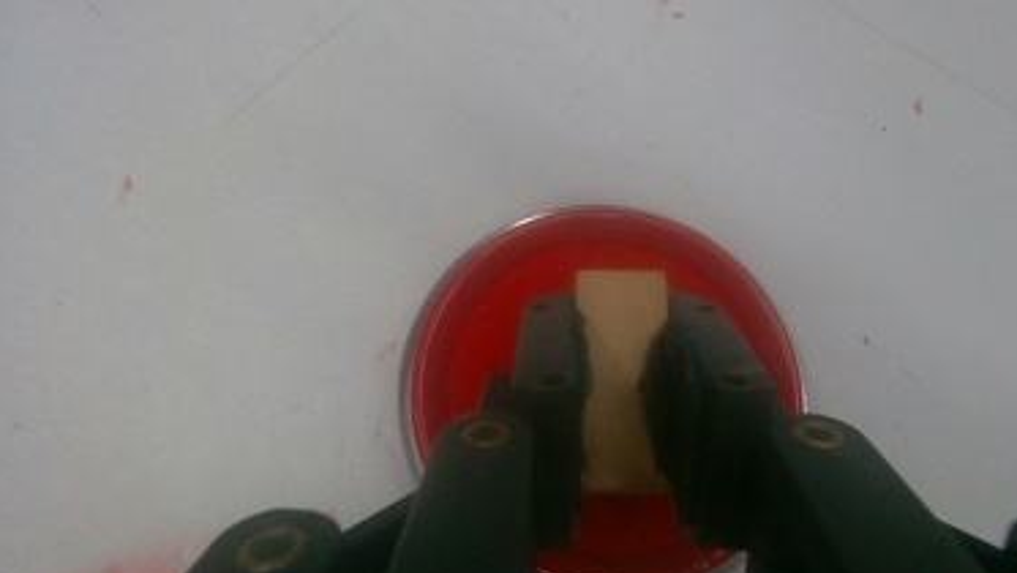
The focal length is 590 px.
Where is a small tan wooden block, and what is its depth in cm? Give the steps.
Position in the image: (623, 296)
Edge pixels: (621, 271), (621, 492)
Size in the image = 492 - 271 = 221 px
Physical size ≈ 3.6 cm
Depth = focal length × physical size / size in the image = 590 × 3.6 / 221 = 9.6 cm
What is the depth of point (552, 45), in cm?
15.6
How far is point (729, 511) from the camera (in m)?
0.081
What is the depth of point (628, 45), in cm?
15.8
